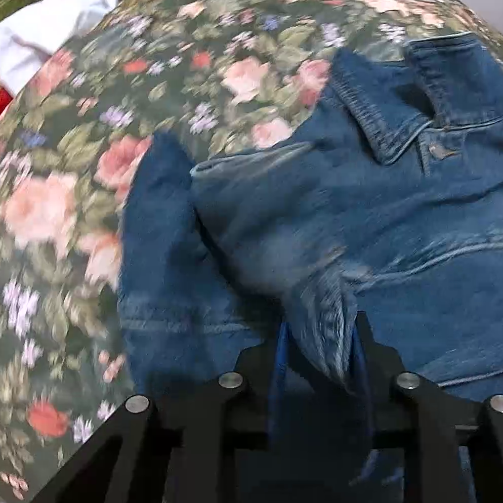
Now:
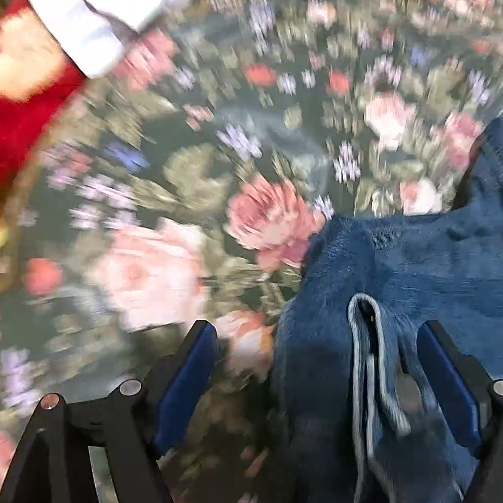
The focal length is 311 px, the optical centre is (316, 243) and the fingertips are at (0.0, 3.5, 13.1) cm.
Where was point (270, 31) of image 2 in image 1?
[144, 31]
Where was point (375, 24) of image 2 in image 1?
[238, 7]
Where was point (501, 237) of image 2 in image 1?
[355, 151]
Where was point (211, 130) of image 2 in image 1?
[93, 112]
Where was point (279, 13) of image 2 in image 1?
[154, 17]
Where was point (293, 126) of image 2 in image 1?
[156, 98]
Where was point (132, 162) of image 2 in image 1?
[34, 141]
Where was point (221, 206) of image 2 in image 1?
[94, 160]
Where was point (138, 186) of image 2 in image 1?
[36, 155]
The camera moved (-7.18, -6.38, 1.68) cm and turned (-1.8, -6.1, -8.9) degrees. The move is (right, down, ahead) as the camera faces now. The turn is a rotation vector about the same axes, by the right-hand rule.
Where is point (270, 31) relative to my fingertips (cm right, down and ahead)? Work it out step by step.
In image 1: (144, 31)
Lens distortion: too large to triangulate
Depth by eye ~ 21.1 cm
Right of the camera ~ -3.8 cm
Down from the camera ~ -17.6 cm
From the fingertips = (right, down, depth) - fingertips = (-3.8, -17.6, 21.1) - (0.0, 3.5, 13.1) = (-3.8, -21.1, 8.0) cm
Between the fingers? no
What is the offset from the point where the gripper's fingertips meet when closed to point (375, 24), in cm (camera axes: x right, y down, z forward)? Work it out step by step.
In image 1: (238, 7)
Lens distortion: too large to triangulate
Depth by eye ~ 23.5 cm
Right of the camera ~ 5.5 cm
Down from the camera ~ -20.6 cm
From the fingertips = (right, down, depth) - fingertips = (5.5, -20.6, 23.5) - (0.0, 3.5, 13.1) = (5.5, -24.1, 10.4) cm
Between the fingers? no
